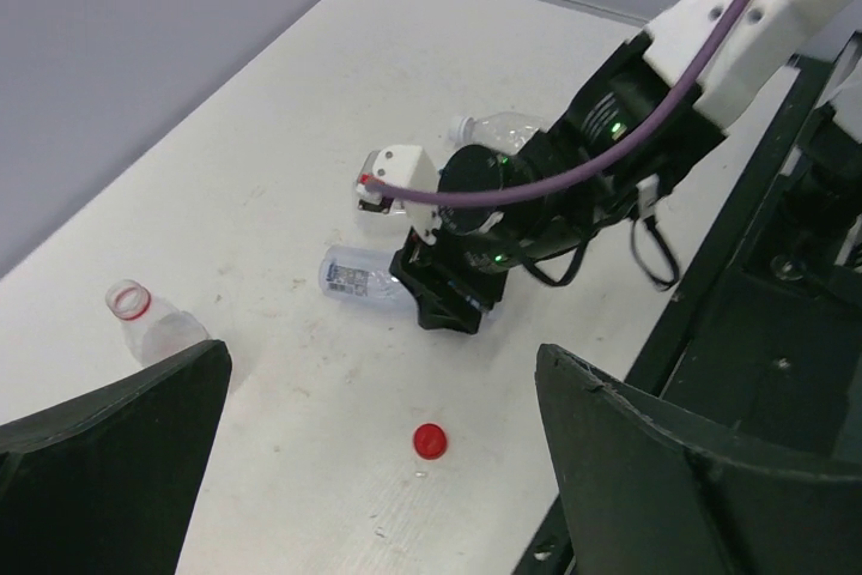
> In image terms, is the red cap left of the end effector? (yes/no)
no
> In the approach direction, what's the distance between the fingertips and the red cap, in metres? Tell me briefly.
Roughly 0.122 m ahead of the tips.
